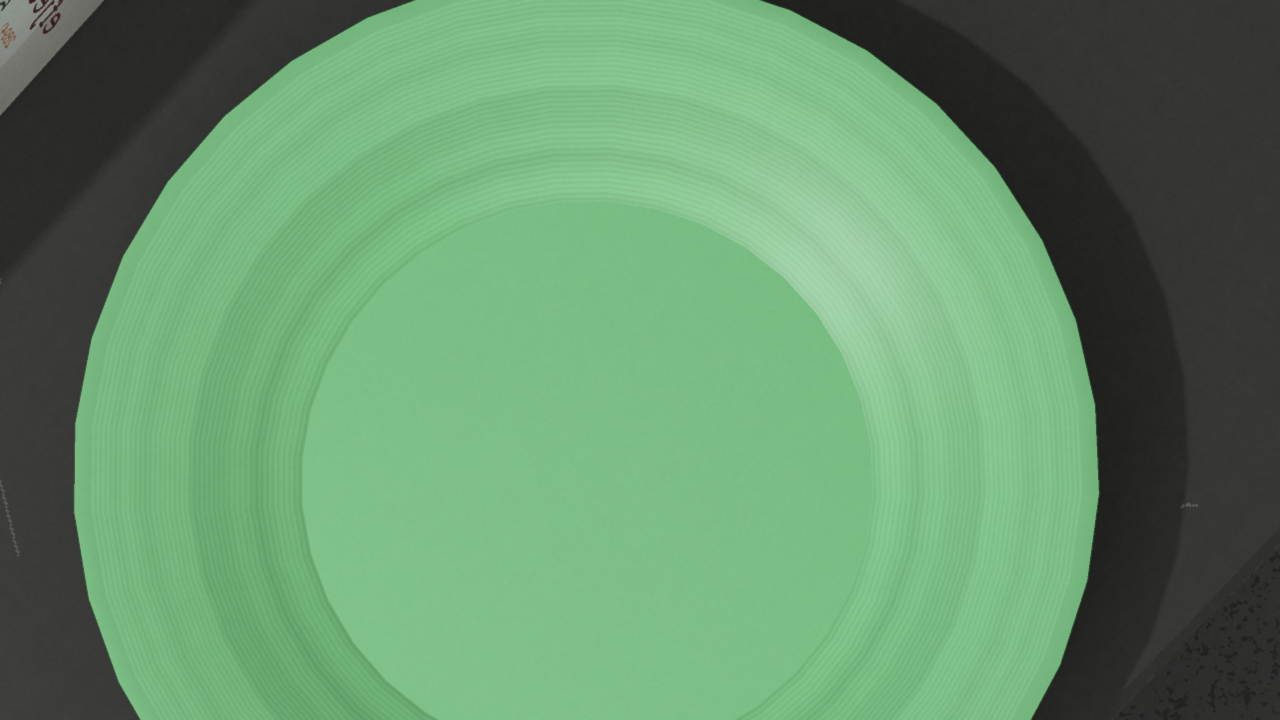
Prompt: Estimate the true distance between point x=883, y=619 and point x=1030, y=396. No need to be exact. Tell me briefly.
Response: About 51 mm apart.

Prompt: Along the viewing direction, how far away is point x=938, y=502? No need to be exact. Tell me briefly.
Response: Its depth is about 779 mm.

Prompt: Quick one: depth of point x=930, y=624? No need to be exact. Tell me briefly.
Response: About 772 mm.

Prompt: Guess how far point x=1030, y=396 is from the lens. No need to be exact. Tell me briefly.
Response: About 775 mm.

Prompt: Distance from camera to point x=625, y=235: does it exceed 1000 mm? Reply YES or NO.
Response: NO

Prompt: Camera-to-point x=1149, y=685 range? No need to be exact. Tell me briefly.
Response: Point x=1149, y=685 sits about 1537 mm away.

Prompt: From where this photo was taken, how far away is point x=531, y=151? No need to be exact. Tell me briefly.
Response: Approximately 795 mm.

